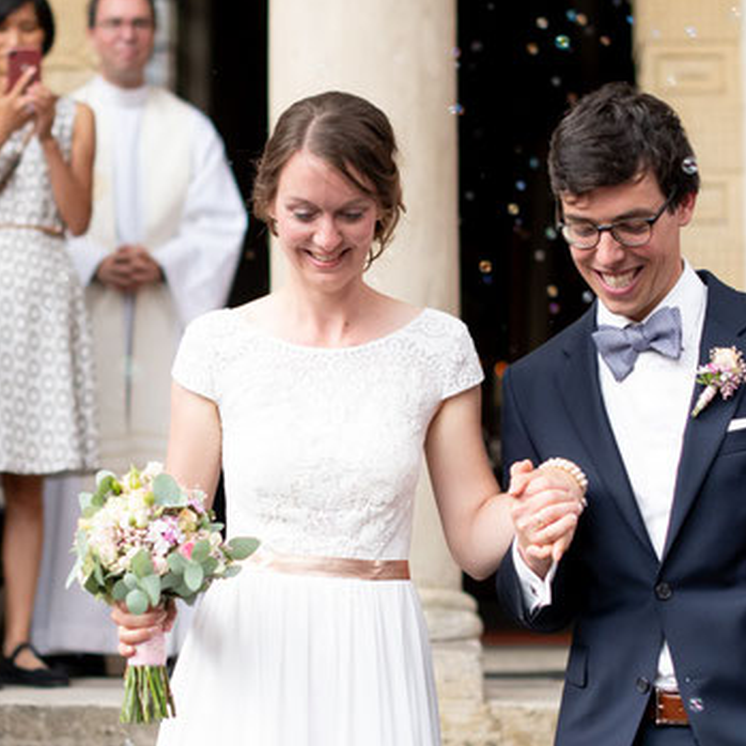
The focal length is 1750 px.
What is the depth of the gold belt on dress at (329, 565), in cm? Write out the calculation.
Edge pixels: (252, 564), (410, 571)
Actual span: about 29.1 cm
Span in pixels = sqrt((410 - 252)^2 + (571 - 564)^2) = 158 px
Distance from the camera = focal length * actual span / span in pixels = 1750 * 29.1 / 158 = 322.3 cm
